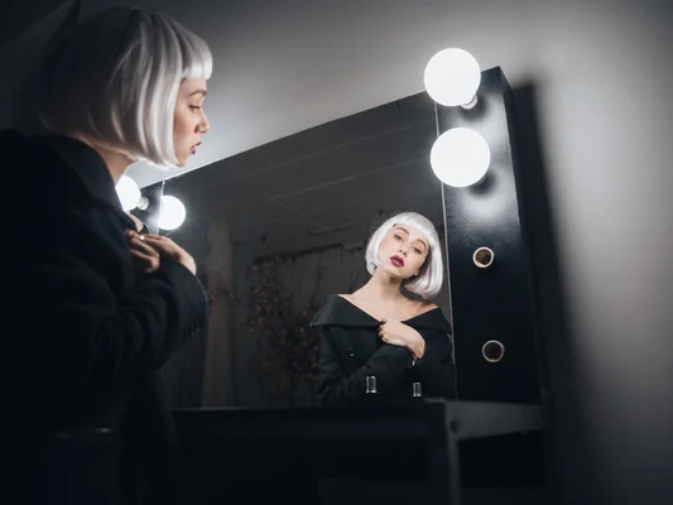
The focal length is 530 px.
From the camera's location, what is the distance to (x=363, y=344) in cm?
112

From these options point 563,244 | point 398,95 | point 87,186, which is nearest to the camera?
point 87,186

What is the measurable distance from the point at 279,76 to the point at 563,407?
44.2 inches

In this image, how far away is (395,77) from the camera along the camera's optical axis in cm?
132

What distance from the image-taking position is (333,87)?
140 centimetres

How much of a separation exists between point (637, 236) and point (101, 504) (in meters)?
1.03

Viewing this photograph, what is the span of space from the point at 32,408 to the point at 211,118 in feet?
3.15

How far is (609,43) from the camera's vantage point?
1084 millimetres

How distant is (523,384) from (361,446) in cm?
33

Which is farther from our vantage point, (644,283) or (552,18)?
(552,18)

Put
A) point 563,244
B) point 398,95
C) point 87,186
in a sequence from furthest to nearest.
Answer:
point 398,95 → point 563,244 → point 87,186

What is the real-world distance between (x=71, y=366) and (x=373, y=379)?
560 millimetres

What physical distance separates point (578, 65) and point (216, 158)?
934mm

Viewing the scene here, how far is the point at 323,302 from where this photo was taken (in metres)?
1.19

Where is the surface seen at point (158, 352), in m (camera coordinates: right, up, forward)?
(-0.31, -0.17, 0.92)

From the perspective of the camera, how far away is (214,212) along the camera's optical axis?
4.46ft

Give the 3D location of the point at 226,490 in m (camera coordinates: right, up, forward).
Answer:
(-0.22, -0.47, 1.05)

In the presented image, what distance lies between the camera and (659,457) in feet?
2.93

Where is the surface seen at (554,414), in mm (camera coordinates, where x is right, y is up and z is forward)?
(414, -308, 995)

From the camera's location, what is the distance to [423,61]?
4.27ft

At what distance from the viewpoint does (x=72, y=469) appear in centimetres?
76

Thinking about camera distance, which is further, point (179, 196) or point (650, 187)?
point (179, 196)
